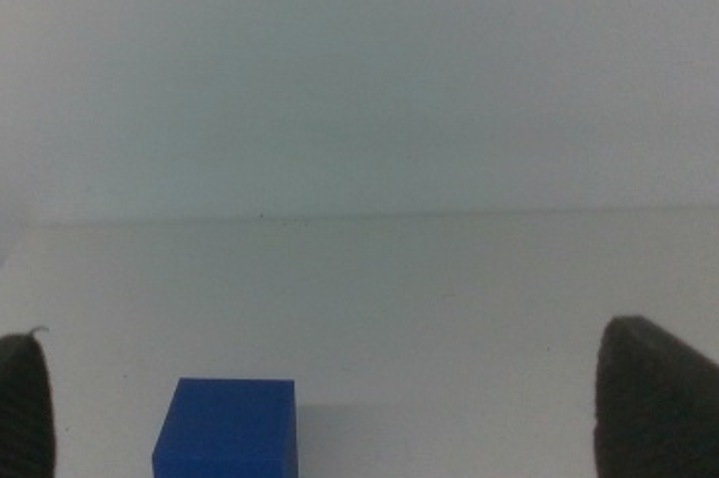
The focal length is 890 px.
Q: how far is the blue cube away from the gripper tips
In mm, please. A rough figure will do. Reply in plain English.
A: 227 millimetres away.
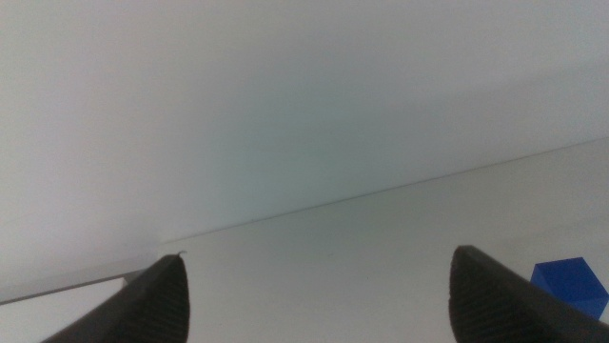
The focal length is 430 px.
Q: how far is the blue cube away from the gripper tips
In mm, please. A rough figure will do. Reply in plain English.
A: 420 millimetres away.
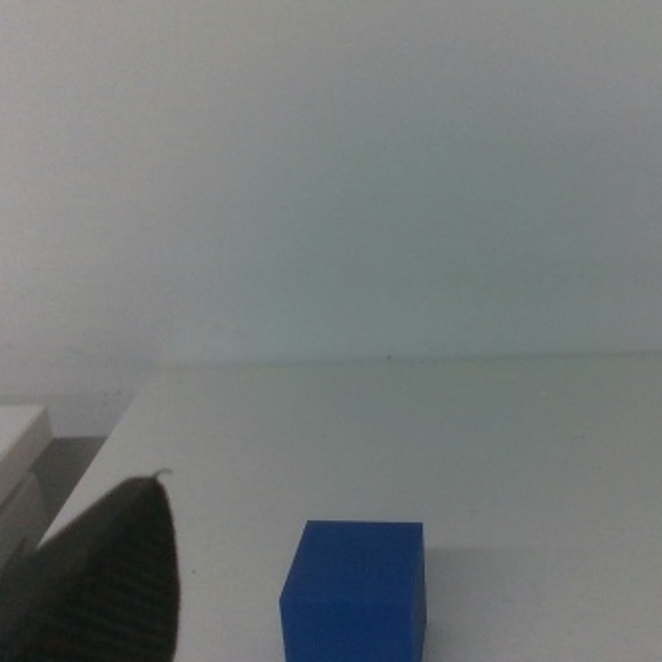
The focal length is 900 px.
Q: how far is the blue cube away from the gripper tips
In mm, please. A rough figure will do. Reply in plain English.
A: 226 millimetres away.
